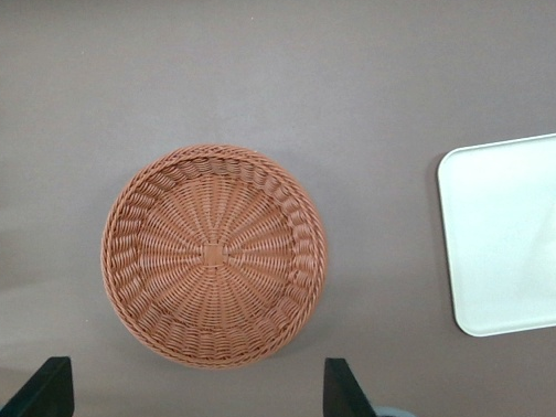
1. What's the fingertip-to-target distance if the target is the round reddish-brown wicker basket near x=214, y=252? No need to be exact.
Close to 44 cm.
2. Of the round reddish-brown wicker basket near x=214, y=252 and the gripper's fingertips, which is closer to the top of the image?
The round reddish-brown wicker basket near x=214, y=252 is nearer the top of the image than the gripper's fingertips.
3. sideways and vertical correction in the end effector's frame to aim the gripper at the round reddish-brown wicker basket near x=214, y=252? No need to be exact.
It's 1 cm left and 5 cm down.
